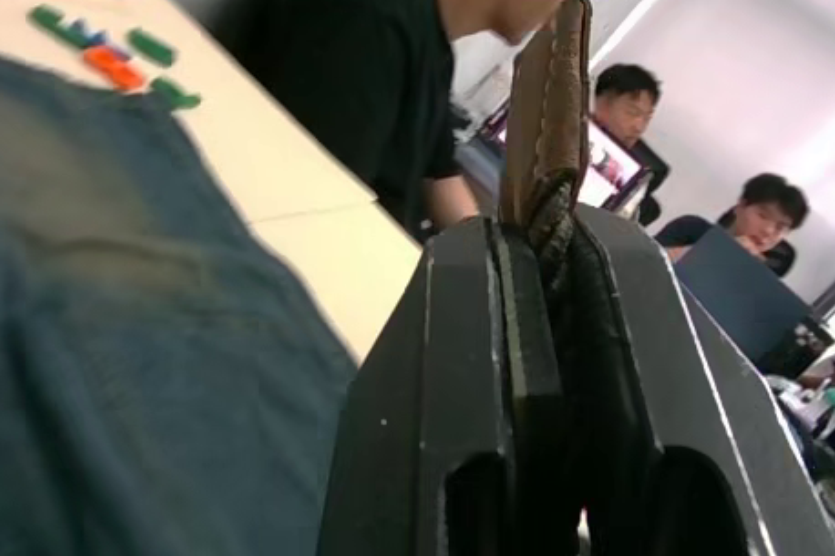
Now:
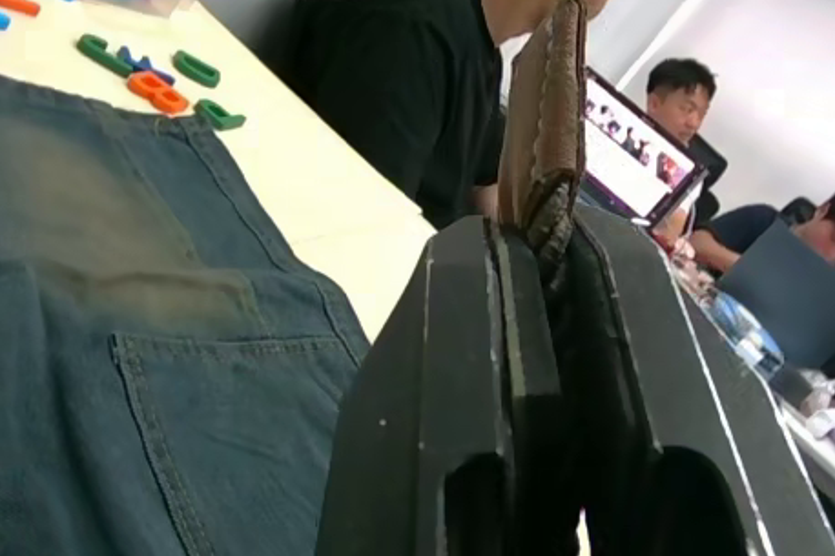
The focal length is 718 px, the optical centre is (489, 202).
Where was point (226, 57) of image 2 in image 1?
[183, 37]
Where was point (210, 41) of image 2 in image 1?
[166, 20]
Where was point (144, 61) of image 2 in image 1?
[99, 36]
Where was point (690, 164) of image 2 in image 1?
[635, 168]
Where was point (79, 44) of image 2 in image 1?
[32, 15]
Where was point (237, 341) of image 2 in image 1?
[194, 310]
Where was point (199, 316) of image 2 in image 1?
[156, 284]
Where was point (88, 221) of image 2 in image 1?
[45, 188]
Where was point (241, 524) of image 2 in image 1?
[198, 480]
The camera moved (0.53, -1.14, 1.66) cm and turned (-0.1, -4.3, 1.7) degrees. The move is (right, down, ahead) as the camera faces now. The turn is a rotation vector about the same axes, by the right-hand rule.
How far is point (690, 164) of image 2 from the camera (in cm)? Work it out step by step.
Same point in image 1: (635, 168)
Lens distortion: small
With the camera's turn undone = (635, 168) rotated by (0.1, 4.3, -1.7) degrees = (691, 161)
Disparity in y = 161 − 164 = -3 px, too small to triangulate
Depth ≈ 165.0 cm
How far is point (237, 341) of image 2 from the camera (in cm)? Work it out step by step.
Same point in image 1: (194, 310)
Lens distortion: small
With the camera's turn undone = (194, 310) rotated by (0.1, 4.3, -1.7) degrees = (258, 313)
Disparity in y = 313 − 341 = -28 px
Pixels from centre = 313 − 202 = 111 px
Depth = (focal length × move down − pixels from centre × move ahead) / disparity = (718 × (-1.14) − 111 × 1.66) / (-28) = (-818.52 − 184.26) / (-28) = -1002.78 / (-28) = 35.8 cm
